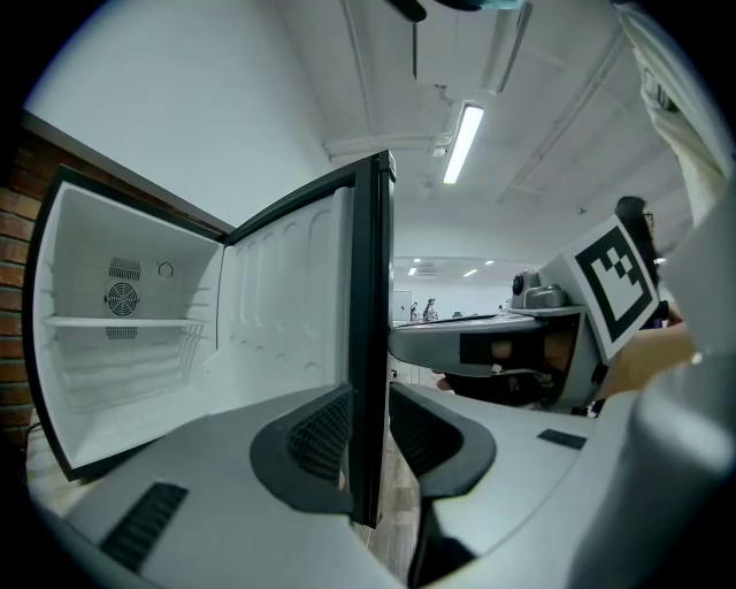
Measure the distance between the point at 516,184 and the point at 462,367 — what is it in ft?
12.380

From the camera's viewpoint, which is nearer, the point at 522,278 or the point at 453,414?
the point at 453,414

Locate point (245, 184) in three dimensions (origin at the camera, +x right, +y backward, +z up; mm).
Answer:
(-647, -695, 588)

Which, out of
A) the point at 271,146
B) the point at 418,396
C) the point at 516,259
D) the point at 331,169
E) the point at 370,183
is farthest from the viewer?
the point at 516,259

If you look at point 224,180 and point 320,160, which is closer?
point 224,180

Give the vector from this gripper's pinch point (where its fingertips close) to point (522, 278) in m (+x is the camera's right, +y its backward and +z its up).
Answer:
(0.121, -0.009, 0.069)

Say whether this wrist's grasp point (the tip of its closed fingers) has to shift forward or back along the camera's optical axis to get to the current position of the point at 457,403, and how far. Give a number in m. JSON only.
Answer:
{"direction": "back", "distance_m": 0.035}

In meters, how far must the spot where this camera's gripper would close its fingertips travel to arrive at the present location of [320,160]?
2.038

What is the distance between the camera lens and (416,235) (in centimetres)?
304.7

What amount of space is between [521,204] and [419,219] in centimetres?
229.1

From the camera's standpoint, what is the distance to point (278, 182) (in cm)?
95.0

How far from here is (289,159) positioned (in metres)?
0.997

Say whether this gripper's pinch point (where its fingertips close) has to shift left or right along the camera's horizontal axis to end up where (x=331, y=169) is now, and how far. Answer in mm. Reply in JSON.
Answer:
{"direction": "left", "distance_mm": 460}

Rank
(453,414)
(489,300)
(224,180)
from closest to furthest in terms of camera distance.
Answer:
(453,414), (224,180), (489,300)

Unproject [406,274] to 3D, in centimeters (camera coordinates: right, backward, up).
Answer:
(94.3, -440.4, 59.7)

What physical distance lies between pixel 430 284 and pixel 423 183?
259.4 cm

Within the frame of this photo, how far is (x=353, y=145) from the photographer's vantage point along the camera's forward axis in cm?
151.1

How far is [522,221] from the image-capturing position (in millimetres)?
2691

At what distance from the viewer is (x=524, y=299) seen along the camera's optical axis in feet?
0.365

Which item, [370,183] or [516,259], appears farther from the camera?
[516,259]

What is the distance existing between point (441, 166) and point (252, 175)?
7.487 ft

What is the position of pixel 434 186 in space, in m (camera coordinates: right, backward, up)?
(1.059, -2.492, 1.830)

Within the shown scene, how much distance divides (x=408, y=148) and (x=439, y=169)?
731mm

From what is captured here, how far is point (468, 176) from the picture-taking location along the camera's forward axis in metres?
2.248

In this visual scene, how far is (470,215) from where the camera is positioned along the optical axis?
2853 mm

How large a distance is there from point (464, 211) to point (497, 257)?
42.90 inches

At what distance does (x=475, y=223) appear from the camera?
2.861 m
